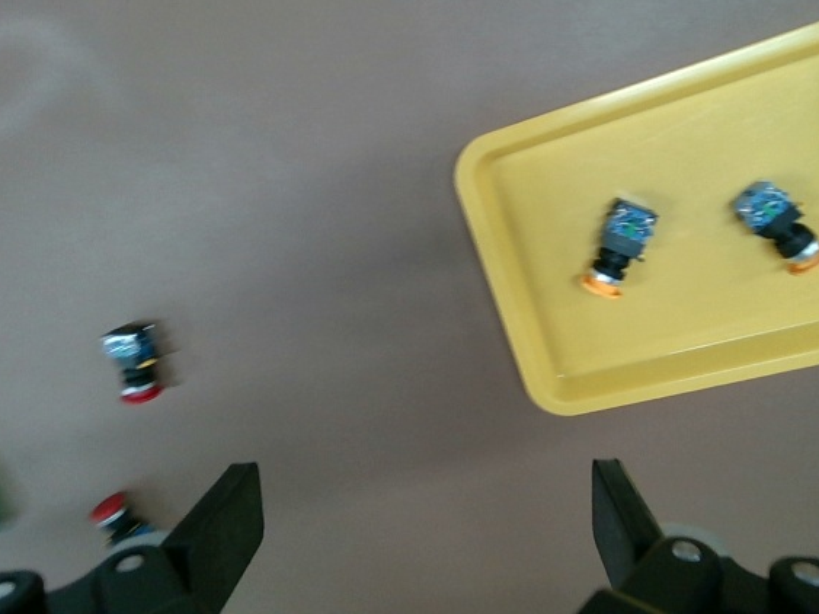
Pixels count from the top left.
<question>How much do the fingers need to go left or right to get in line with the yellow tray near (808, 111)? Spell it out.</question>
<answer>Eleven inches to the right</answer>
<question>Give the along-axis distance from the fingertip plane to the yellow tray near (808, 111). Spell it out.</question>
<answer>Eleven inches</answer>
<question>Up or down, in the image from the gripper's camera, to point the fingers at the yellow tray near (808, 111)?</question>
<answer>Up</answer>
